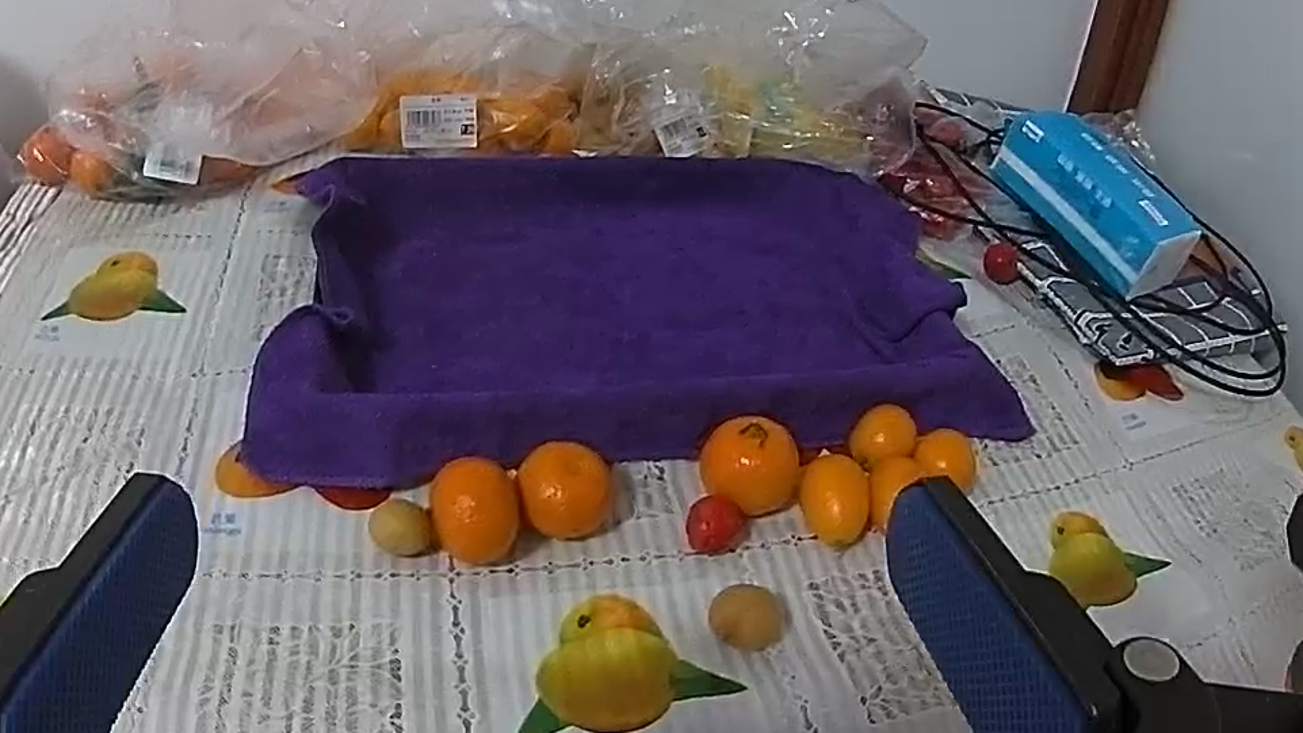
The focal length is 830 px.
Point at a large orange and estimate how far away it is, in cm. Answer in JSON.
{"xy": [748, 457], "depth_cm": 33.7}
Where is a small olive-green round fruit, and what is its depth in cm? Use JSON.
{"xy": [741, 617], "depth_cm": 28.7}
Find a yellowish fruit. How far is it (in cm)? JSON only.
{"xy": [830, 488], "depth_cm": 33.4}
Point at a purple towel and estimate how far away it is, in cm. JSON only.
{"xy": [500, 305], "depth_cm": 45.4}
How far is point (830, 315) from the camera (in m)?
0.463
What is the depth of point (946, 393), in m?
0.386
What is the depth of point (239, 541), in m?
0.319
